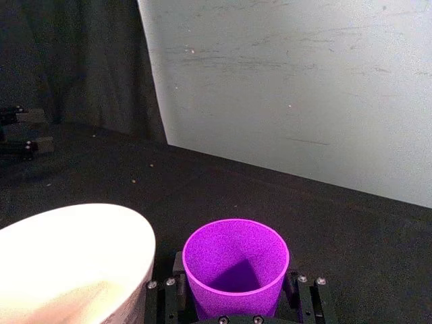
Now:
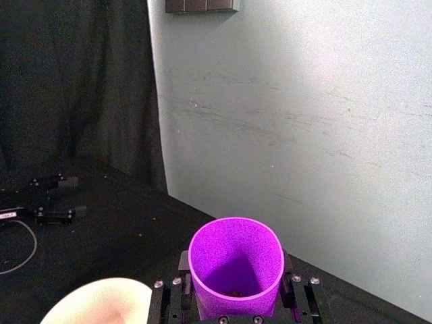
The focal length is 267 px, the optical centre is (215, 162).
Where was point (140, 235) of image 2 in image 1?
[134, 181]
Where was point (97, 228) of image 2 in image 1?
[80, 180]
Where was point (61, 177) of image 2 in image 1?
[19, 109]
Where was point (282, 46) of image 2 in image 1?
out of view
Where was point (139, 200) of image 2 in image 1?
[133, 151]
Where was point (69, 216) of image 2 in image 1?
[28, 147]
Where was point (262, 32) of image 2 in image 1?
out of view
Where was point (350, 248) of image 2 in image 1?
[395, 191]
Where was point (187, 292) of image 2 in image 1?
on the gripper
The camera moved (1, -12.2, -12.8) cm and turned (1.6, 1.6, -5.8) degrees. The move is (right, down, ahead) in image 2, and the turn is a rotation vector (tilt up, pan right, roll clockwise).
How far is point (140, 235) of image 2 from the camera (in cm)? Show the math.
Match in image 1: (134, 181)
Lens distortion: small
With the camera's turn undone = (134, 181) rotated by (-1.6, -1.6, 5.8) degrees = (124, 180)
Shift in y = 180 - 235 = -55 px
Pixels from centre = 180 - 162 = 18 px
Depth = (focal length * move down - pixels from centre * move ahead) / shift = (267 * (-12.2) - 18 * (-12.8)) / (-55) = (-3257.4 - (-230.4)) / (-55) = -3027 / (-55) = 55.0 cm
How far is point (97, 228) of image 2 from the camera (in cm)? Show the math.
Match in image 1: (80, 180)
Lens distortion: small
With the camera's turn undone = (80, 180) rotated by (-1.6, -1.6, 5.8) degrees = (69, 173)
Shift in y = 173 - 228 = -55 px
Pixels from centre = 173 - 162 = 11 px
Depth = (focal length * move down - pixels from centre * move ahead) / shift = (267 * (-12.2) - 11 * (-12.8)) / (-55) = (-3257.4 - (-140.8)) / (-55) = -3116.6 / (-55) = 56.7 cm
